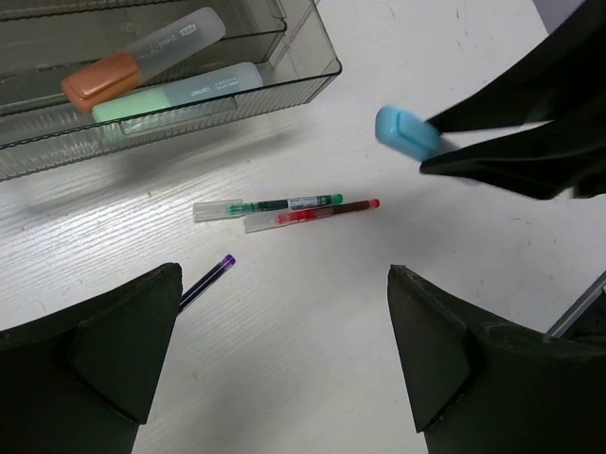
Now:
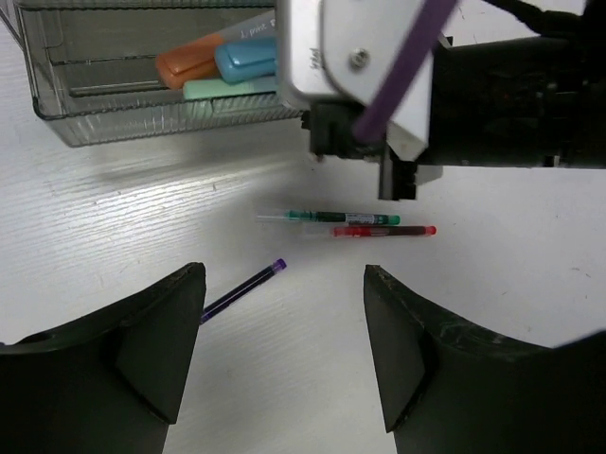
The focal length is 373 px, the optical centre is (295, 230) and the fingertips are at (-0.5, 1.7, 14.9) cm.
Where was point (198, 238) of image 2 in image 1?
[140, 248]
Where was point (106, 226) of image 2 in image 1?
[39, 250]
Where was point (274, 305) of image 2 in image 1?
[229, 302]
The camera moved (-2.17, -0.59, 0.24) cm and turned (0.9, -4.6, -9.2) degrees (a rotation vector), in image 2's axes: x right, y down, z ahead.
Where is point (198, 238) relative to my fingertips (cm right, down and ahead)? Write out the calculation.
In image 1: (140, 248)
Lens distortion: small
Corrected for the turn = (140, 248) rotated by (-0.9, 4.6, 9.2) degrees = (173, 231)
Shift in x = 173 - 198 = -25 px
Pixels from centre = 173 - 295 = -122 px
Depth = (focal length · move right - pixels from centre · move ahead) / shift = (373 · (-2.17) - (-122) · 0.24) / (-25) = (-809.41 - (-29.28)) / (-25) = -780.13 / (-25) = 31.2 cm
Right of the camera = (x - centre x) · depth / focal length = (198 - 295) · 31.2 / 373 = -8.1 cm
Down from the camera = (y - centre y) · depth / focal length = (238 - 230) · 31.2 / 373 = 0.7 cm
From the fingertips = (right, down, depth) - fingertips = (-8.1, 0.7, 31.2) - (-0.5, 1.7, 14.9) = (-7.6, -1.0, 16.3) cm
Is that point where the fingertips would close? no
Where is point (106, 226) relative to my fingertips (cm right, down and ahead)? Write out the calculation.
In image 1: (39, 250)
Lens distortion: small
Corrected for the turn = (39, 250) rotated by (-0.9, 4.6, 9.2) degrees = (80, 218)
Shift in x = 80 - 106 = -26 px
Pixels from centre = 80 - 295 = -215 px
Depth = (focal length · move right - pixels from centre · move ahead) / shift = (373 · (-2.17) - (-215) · 0.24) / (-26) = (-809.41 - (-51.6)) / (-26) = -757.81 / (-26) = 29.1 cm
Right of the camera ≈ -14.9 cm
Down from the camera ≈ -0.3 cm
From the fingertips = (right, down, depth) - fingertips = (-14.9, -0.3, 29.1) - (-0.5, 1.7, 14.9) = (-14.4, -2.0, 14.2) cm
Is that point where the fingertips would close? no
